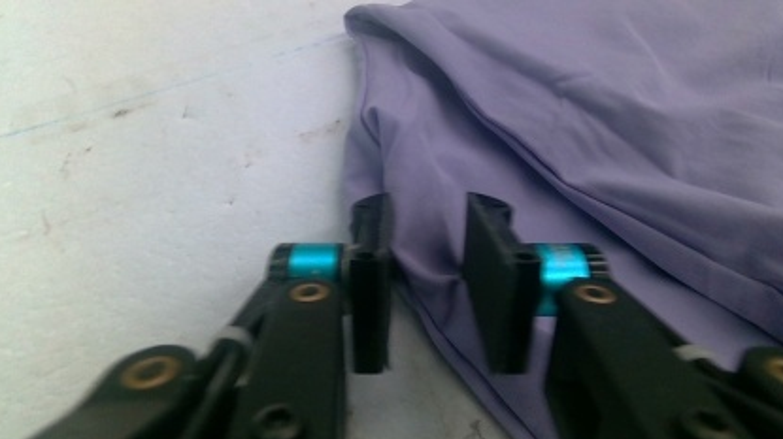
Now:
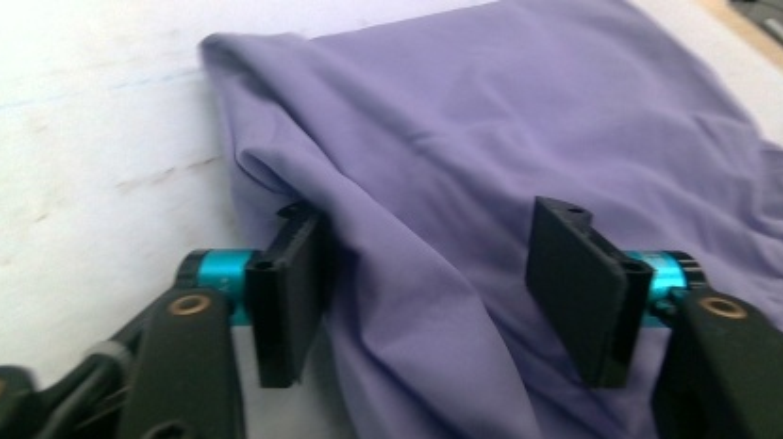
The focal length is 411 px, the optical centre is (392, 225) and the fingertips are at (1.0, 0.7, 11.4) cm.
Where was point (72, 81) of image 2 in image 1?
[243, 54]
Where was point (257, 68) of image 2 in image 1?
[397, 31]
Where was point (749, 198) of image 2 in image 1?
out of view
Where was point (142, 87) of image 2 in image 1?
[297, 54]
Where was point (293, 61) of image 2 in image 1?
[431, 20]
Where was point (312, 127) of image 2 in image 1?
[454, 79]
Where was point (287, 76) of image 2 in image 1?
[427, 35]
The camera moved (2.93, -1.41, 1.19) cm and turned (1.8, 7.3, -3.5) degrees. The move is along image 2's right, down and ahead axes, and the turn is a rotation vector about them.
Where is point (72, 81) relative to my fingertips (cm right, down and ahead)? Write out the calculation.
Same point in image 1: (243, 54)
Lens distortion: small
With the camera's turn undone = (243, 54) rotated by (-1.8, -7.3, 3.5) degrees = (194, 49)
Parallax in x = 194 - 72 = 122 px
Pixels from centre = 194 - 392 = -198 px
Depth = (focal length · move right - pixels from centre · move ahead) / parallax = (411 · 2.93 - (-198) · 1.19) / 122 = (1204.23 - (-235.62)) / 122 = 1439.85 / 122 = 11.8 cm
Right of the camera = (x - centre x) · depth / focal length = (72 - 392) · 11.8 / 411 = -9.2 cm
Down from the camera = (y - centre y) · depth / focal length = (81 - 225) · 11.8 / 411 = -4.1 cm
Offset = (right, down, depth) - fingertips = (-9.2, -4.1, 11.8) - (1.0, 0.7, 11.4) = (-10.2, -4.8, 0.4) cm
Between the fingers? no
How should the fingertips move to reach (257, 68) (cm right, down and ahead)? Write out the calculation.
Same point in image 1: (397, 31)
Lens distortion: small
With the camera's turn undone = (397, 31) rotated by (-1.8, -7.3, 3.5) degrees = (356, 45)
Parallax in x = 356 - 257 = 99 px
Pixels from centre = 356 - 392 = -36 px
Depth = (focal length · move right - pixels from centre · move ahead) / parallax = (411 · 2.93 - (-36) · 1.19) / 99 = (1204.23 - (-42.84)) / 99 = 1247.07 / 99 = 12.6 cm
Right of the camera = (x - centre x) · depth / focal length = (257 - 392) · 12.6 / 411 = -4.1 cm
Down from the camera = (y - centre y) · depth / focal length = (68 - 225) · 12.6 / 411 = -4.8 cm
Offset = (right, down, depth) - fingertips = (-4.1, -4.8, 12.6) - (1.0, 0.7, 11.4) = (-5.1, -5.5, 1.2) cm
Between the fingers? no
